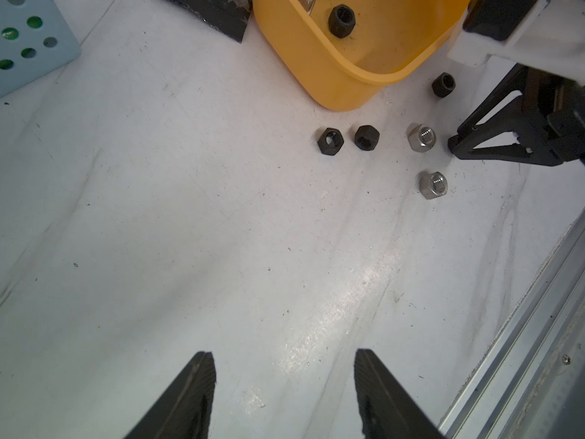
Aligning with the nuts at (366, 137). Lateral correction? Vertical correction? (in millimeters)

Right 86 mm, then up 48 mm.

Tell me the along-axis distance from the gripper's tips to the nuts at (366, 137). (in millimeters)

175 mm.

